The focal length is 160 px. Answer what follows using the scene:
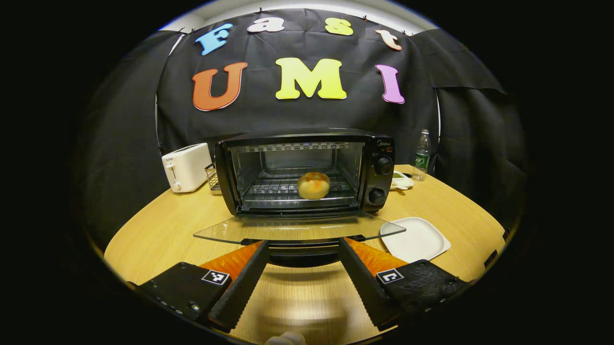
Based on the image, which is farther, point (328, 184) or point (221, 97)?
point (221, 97)

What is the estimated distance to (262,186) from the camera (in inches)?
14.23

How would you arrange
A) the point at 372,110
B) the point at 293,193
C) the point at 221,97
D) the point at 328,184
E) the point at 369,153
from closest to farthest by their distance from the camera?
the point at 369,153, the point at 328,184, the point at 293,193, the point at 221,97, the point at 372,110

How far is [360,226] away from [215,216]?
0.329m

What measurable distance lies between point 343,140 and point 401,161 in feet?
2.264

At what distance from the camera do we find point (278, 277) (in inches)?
6.91

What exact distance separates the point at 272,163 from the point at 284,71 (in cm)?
48.9

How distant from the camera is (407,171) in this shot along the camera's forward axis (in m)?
0.534

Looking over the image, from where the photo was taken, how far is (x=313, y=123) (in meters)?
0.625

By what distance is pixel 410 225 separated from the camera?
0.811 feet

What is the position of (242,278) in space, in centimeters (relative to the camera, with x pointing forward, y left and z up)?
(6.9, 3.9, -7.3)

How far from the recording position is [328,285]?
159 mm

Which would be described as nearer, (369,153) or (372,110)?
(369,153)

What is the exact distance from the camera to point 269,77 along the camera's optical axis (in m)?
0.531

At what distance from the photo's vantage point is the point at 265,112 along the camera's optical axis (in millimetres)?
588

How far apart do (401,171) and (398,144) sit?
0.258 m

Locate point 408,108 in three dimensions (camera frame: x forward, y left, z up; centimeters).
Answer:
(61.7, -57.2, 41.8)
